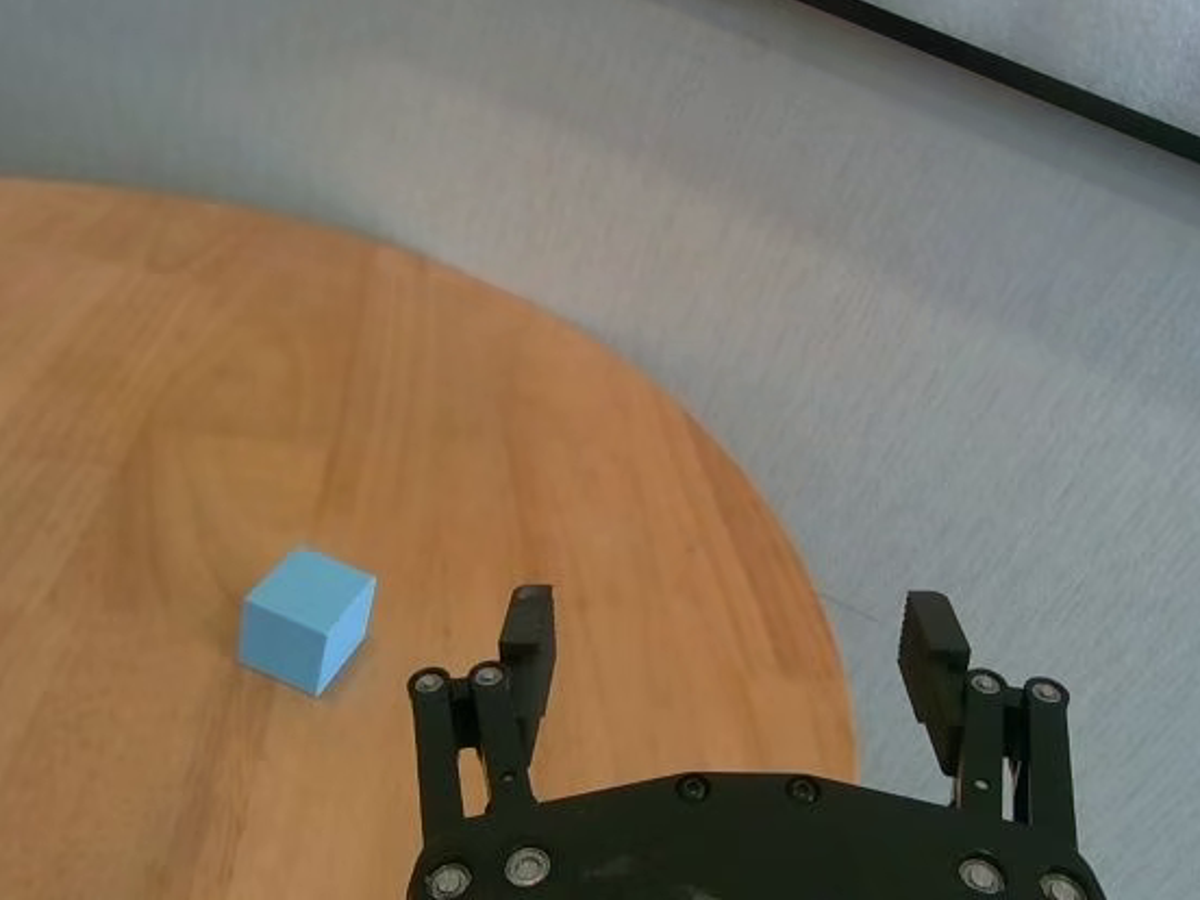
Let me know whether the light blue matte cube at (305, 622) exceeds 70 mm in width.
no
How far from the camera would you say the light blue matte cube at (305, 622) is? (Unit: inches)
11
